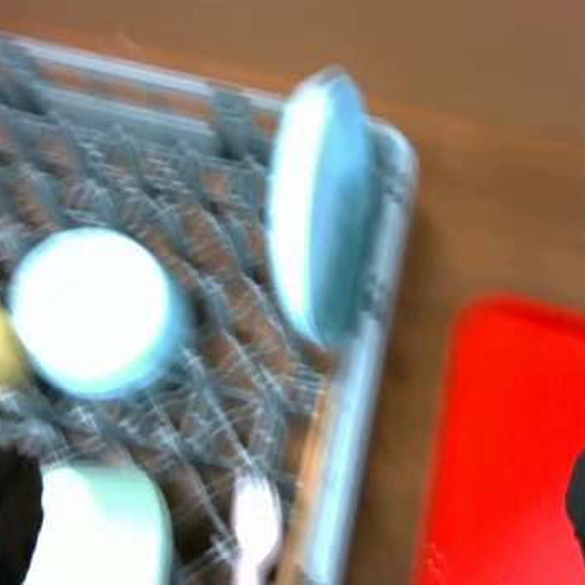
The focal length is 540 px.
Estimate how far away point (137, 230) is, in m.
0.472
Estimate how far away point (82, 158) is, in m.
0.467
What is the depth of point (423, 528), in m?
0.399
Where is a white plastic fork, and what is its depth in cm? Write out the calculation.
Position in the image: (258, 508)
Edge pixels: (234, 529), (281, 529)
Size in the image = 281 − 234 = 47 px
True size ≈ 3.0 cm
Distance from the camera = focal length × true size / size in the image = 540 × 3.0 / 47 = 34.5 cm
